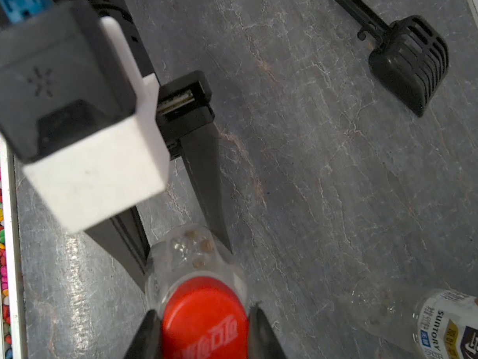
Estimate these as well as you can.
Please find the distance between the red cap at (204, 340) and the gripper's fingertips. A rough figure will do.

I'd put it at 1cm.

